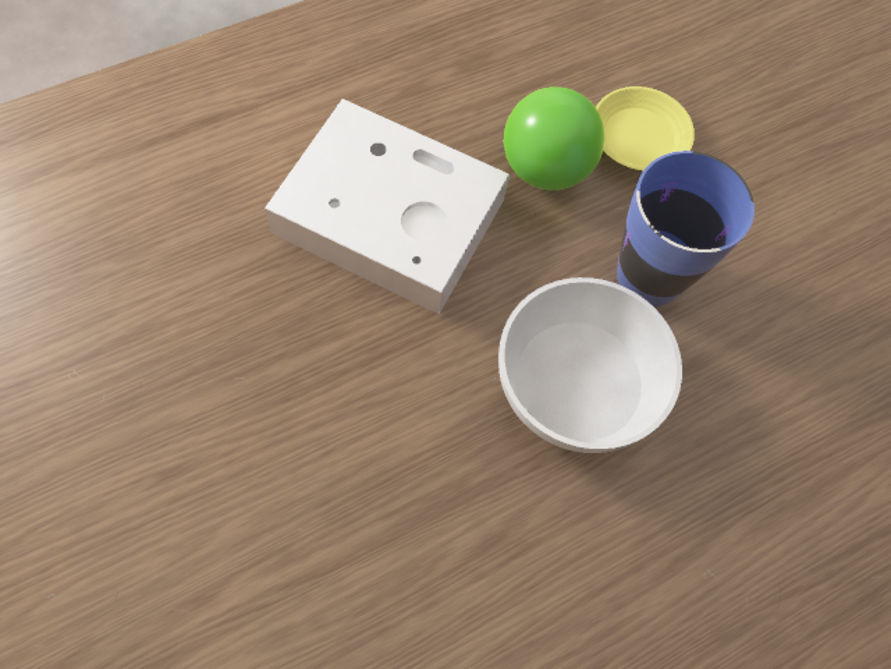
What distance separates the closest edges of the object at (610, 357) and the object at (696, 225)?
0.9 cm

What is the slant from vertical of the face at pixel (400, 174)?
90°

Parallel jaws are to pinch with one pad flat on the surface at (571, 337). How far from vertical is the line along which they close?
0°

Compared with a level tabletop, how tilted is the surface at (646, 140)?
0°

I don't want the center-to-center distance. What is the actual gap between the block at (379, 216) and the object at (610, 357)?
3.8 cm

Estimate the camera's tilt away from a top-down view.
24°

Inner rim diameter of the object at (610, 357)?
8.7 cm

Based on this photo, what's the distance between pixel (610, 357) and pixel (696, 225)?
8.6 cm

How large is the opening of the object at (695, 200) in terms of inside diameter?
5.5 cm

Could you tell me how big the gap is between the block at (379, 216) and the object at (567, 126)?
0.6 cm

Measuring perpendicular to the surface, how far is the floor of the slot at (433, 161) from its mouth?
0.5 cm

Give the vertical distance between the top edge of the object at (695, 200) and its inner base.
7.6 cm

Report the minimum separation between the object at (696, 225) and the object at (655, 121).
4.4 cm

